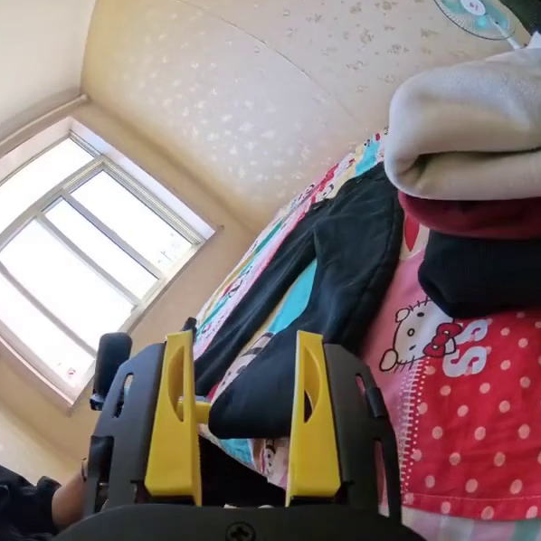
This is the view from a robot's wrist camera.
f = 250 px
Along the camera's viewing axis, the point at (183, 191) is 281.9 cm out.
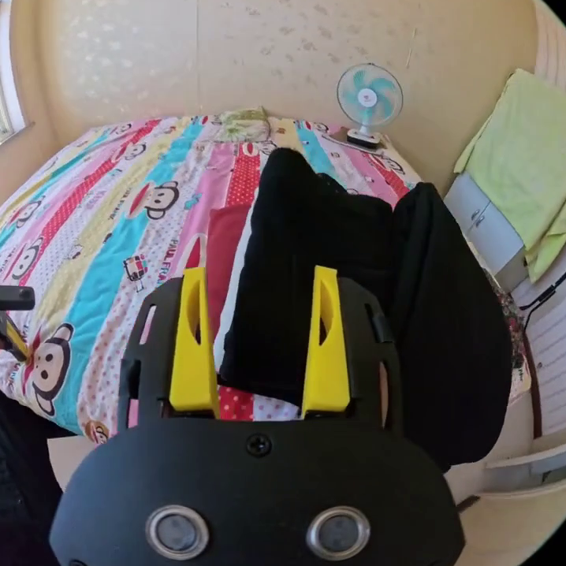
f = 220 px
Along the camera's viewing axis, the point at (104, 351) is 41.7 cm out.
